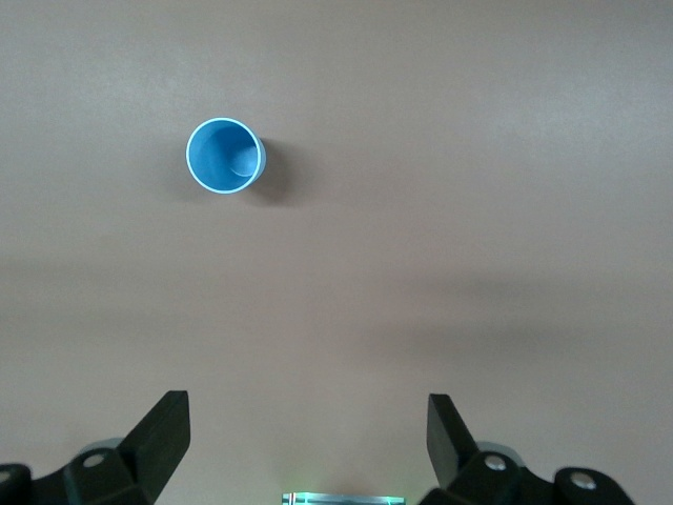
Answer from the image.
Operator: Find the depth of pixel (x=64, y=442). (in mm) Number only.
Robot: 614
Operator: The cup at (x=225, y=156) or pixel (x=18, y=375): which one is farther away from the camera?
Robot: pixel (x=18, y=375)
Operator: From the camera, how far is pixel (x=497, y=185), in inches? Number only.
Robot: 21.3
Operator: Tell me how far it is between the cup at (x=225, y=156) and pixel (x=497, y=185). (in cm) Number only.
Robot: 35.8
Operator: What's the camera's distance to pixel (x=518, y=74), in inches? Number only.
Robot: 20.2
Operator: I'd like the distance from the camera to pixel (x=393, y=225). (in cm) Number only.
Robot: 55.1
